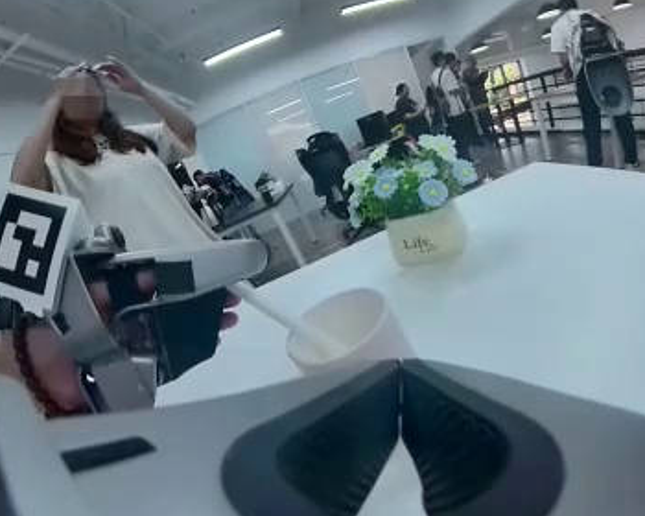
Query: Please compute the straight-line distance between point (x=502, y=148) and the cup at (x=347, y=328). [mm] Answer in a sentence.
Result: The distance of point (x=502, y=148) from the cup at (x=347, y=328) is about 4871mm.
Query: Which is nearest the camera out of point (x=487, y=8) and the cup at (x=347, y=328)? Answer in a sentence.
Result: Of point (x=487, y=8) and the cup at (x=347, y=328), nearest the camera position is the cup at (x=347, y=328).
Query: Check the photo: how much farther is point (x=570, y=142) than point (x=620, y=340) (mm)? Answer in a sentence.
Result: The additional distance from the camera to point (x=570, y=142), beyond point (x=620, y=340), is 2399mm.
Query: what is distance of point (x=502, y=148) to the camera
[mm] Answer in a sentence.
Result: The estimated depth of point (x=502, y=148) from the camera is 3698mm.
